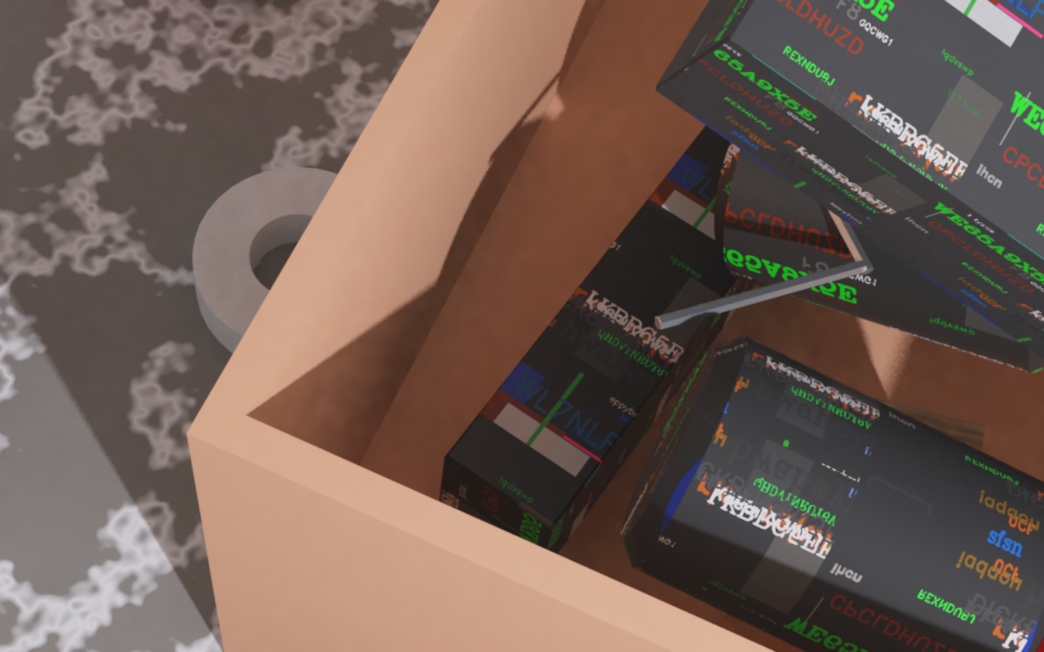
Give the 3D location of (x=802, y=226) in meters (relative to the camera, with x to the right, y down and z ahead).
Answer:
(0.082, -0.029, 0.550)

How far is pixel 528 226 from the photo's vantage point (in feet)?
2.165

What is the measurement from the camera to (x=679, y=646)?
42.0cm

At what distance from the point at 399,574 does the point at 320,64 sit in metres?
0.284

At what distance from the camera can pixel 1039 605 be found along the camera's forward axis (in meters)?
0.477

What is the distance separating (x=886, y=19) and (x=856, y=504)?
0.122 meters

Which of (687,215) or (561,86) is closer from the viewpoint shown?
(687,215)

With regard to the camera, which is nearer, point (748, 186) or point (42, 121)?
point (748, 186)

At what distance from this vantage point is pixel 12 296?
0.633m

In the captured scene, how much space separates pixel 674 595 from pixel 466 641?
0.143 metres

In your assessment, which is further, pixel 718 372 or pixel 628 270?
pixel 628 270

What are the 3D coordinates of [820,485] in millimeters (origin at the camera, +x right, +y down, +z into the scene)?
(76, 40, 476)

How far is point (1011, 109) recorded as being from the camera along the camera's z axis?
44.5cm

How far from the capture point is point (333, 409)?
21.03 inches

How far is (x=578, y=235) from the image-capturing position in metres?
0.660

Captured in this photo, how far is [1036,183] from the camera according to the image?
0.445 metres

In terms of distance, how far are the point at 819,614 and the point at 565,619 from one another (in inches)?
3.34
